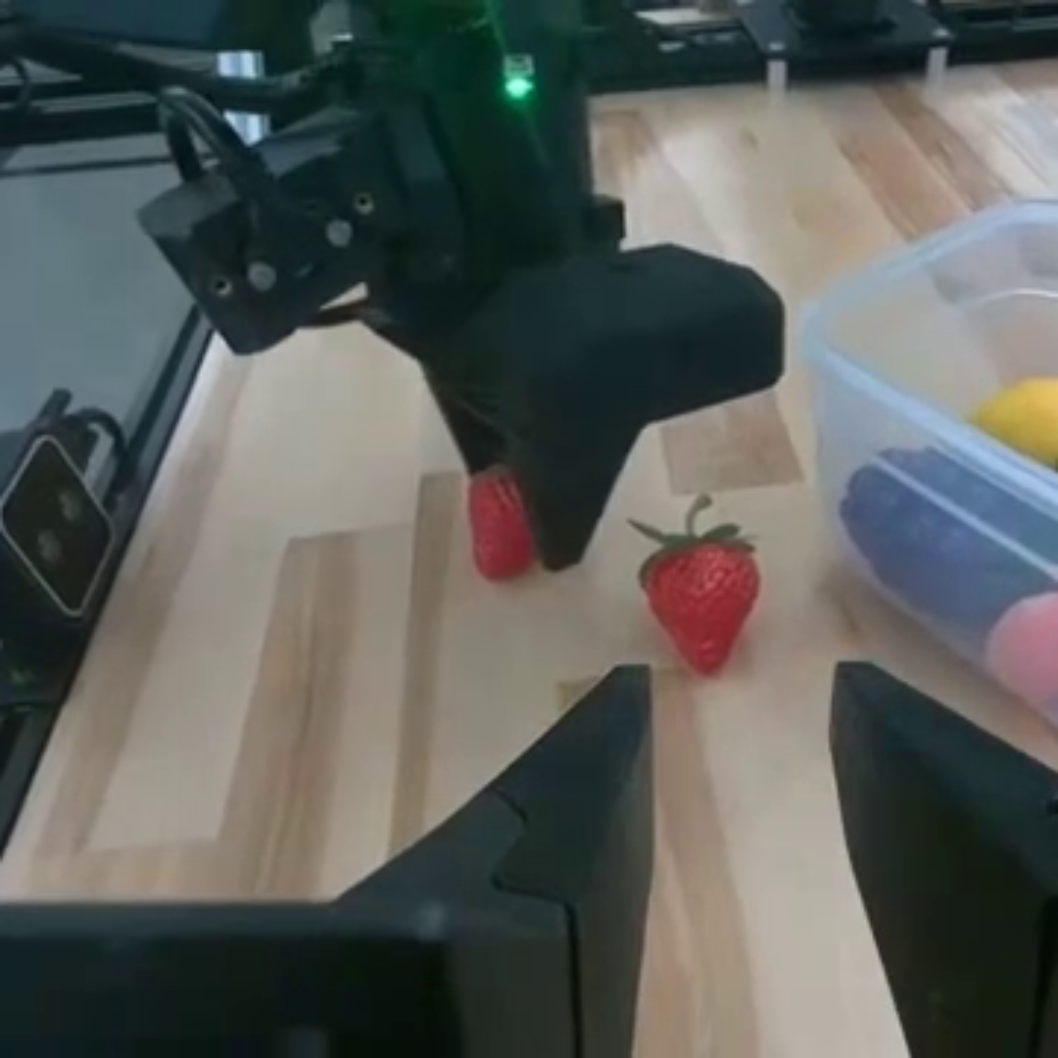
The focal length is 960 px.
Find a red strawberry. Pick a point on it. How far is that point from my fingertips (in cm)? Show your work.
Where the fingertips would meet: pixel (746, 698), depth ≈ 10.9 cm
Red strawberry: pixel (495, 504), depth ≈ 29.8 cm
Forward = object depth - fingertip depth = 29.8 - 10.9 = 18.9 cm
Right of the fingertips ≈ -6.0 cm
Down from the fingertips ≈ -2.9 cm
Distance = √(forward² + right² + down²) = √(18.9² + (-6.0)² + (-2.9)²) = 20.0 cm
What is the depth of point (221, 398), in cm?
38.5
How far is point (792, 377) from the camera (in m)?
0.380
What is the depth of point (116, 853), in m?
0.238
